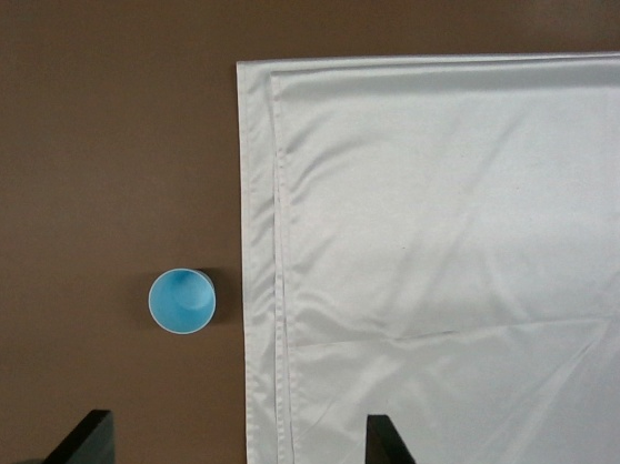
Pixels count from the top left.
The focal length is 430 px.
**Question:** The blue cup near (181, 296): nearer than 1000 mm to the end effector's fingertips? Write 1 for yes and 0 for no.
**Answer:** 1

